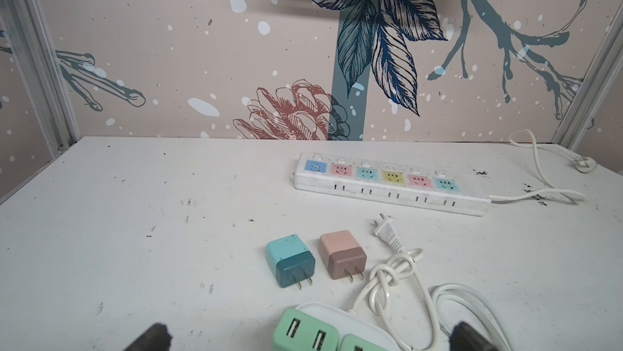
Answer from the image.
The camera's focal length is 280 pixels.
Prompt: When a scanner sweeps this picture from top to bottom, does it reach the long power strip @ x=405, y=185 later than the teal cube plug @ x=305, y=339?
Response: no

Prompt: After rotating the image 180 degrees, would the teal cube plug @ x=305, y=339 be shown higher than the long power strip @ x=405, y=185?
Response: yes

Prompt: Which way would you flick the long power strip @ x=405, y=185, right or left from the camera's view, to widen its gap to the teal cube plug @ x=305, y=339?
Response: right

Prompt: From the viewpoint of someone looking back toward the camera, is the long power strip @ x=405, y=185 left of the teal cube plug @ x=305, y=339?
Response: yes

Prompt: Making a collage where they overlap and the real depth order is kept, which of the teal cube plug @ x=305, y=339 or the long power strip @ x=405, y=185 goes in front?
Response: the teal cube plug

